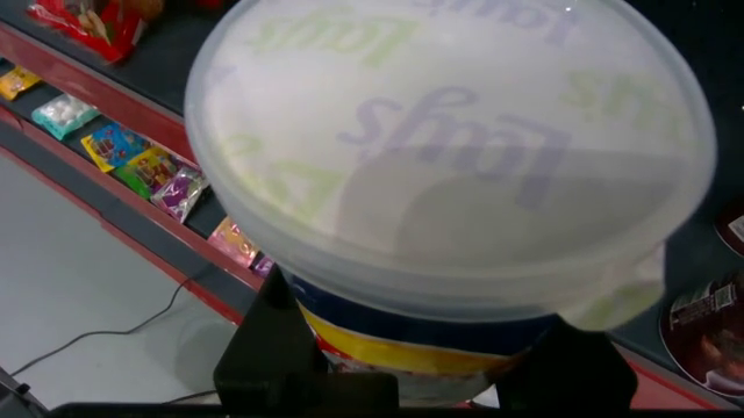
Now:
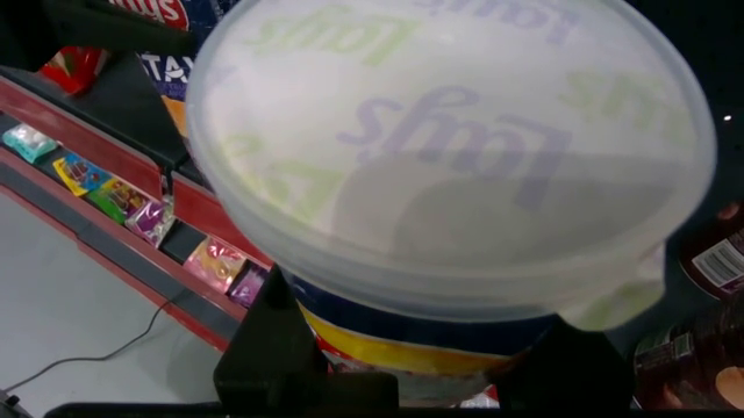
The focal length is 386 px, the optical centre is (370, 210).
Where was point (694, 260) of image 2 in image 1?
[730, 225]
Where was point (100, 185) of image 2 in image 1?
[126, 162]
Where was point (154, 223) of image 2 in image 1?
[178, 199]
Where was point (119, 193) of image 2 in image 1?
[144, 169]
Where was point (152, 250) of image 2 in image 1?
[177, 225]
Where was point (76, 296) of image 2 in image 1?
[99, 272]
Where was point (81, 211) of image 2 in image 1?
[108, 188]
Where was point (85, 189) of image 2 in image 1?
[112, 166]
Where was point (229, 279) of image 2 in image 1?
[252, 253]
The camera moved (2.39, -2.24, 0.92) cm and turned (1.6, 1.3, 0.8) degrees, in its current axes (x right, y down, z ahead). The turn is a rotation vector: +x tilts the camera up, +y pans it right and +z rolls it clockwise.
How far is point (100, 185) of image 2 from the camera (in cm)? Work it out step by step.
In image 1: (126, 162)
Lens distortion: small
Corrected for the turn = (126, 162) rotated by (-1.6, -1.3, -0.8) degrees = (114, 176)
Shift in x = 114 − 100 = 14 px
Pixels from centre = 114 − 370 = -256 px
Depth = (focal length × move right − pixels from centre × move ahead) ÷ shift = (386 × 2.39 − (-256) × 0.92) ÷ 14 = (922.54 − (-235.52)) ÷ 14 = 1158.06 ÷ 14 = 82.7 cm
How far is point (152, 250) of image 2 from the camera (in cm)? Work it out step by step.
In image 1: (177, 225)
Lens distortion: small
Corrected for the turn = (177, 225) rotated by (-1.6, -1.3, -0.8) degrees = (166, 239)
Shift in x = 166 − 152 = 14 px
Pixels from centre = 166 − 370 = -204 px
Depth = (focal length × move right − pixels from centre × move ahead) ÷ shift = (386 × 2.39 − (-204) × 0.92) ÷ 14 = (922.54 − (-187.68)) ÷ 14 = 1110.22 ÷ 14 = 79.3 cm
